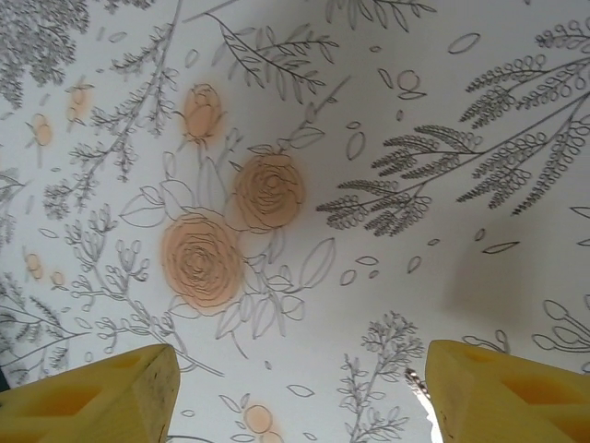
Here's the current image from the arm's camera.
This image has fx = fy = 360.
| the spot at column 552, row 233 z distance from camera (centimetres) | 9 |
